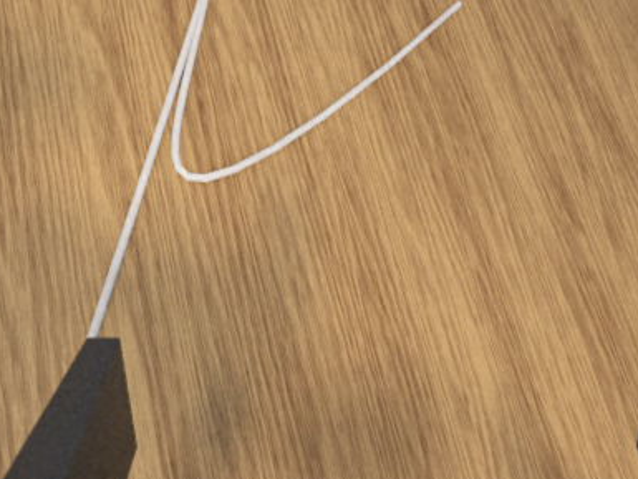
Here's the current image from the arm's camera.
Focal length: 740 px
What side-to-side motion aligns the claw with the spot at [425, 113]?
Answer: Right: 36 mm
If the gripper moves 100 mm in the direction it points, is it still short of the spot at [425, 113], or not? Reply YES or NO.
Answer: YES
